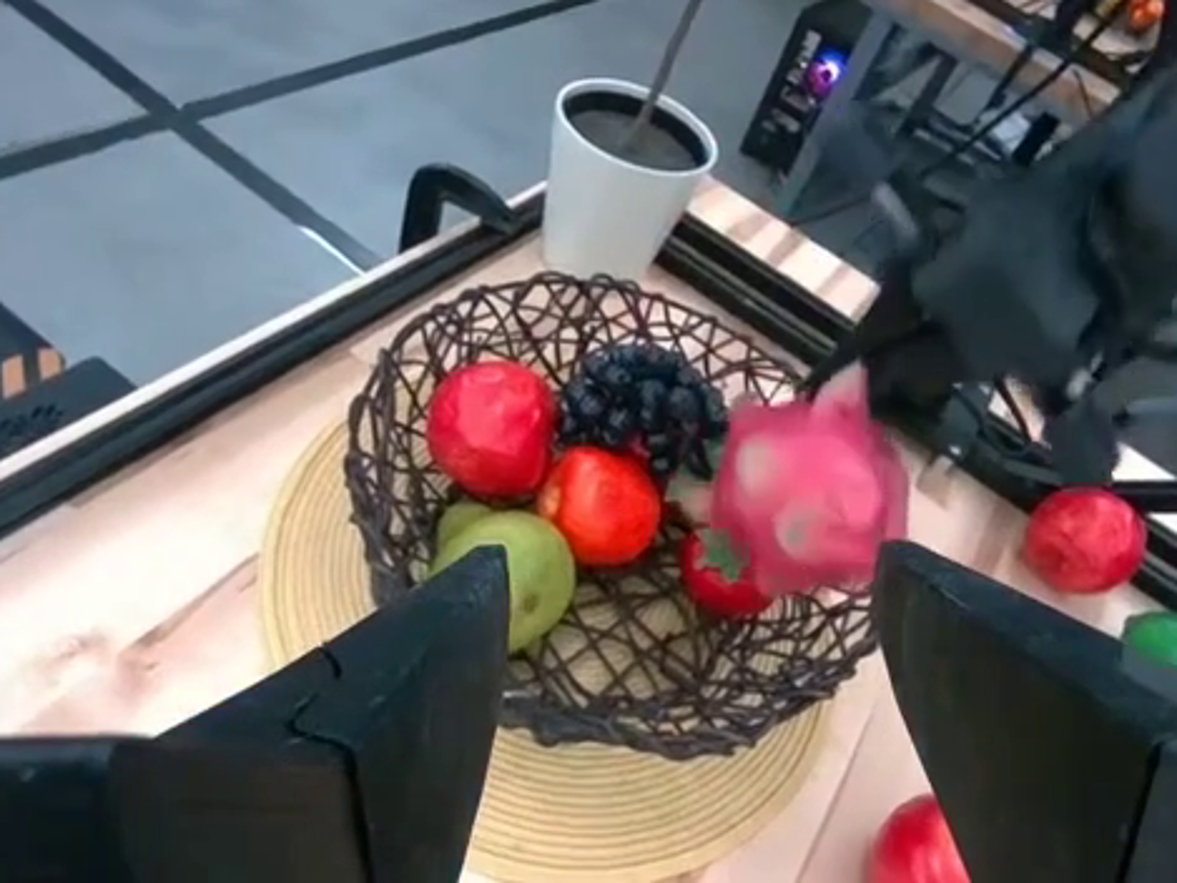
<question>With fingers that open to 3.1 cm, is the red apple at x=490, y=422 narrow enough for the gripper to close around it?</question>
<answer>no</answer>
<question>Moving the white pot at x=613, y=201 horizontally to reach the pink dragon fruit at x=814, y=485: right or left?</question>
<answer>right</answer>
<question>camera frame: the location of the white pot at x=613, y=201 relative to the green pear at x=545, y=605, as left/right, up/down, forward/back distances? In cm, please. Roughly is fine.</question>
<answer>4 right; 27 up; 19 forward</answer>
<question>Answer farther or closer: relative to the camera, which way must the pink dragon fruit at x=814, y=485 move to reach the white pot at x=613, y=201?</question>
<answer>farther</answer>
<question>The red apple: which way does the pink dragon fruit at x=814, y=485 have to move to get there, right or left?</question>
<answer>left</answer>
